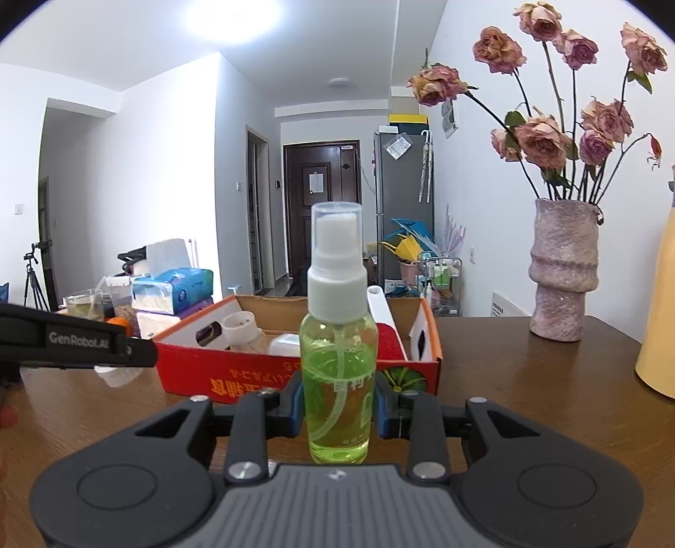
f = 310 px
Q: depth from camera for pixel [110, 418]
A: Looks like 27.3 centimeters.
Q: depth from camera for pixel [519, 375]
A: Looks like 35.5 centimeters.
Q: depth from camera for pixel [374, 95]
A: Looks like 361.6 centimeters.
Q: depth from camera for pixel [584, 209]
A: Looks like 36.2 centimeters.
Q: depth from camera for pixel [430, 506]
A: Looks like 4.5 centimeters.
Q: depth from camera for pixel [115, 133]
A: Looks like 238.2 centimeters.
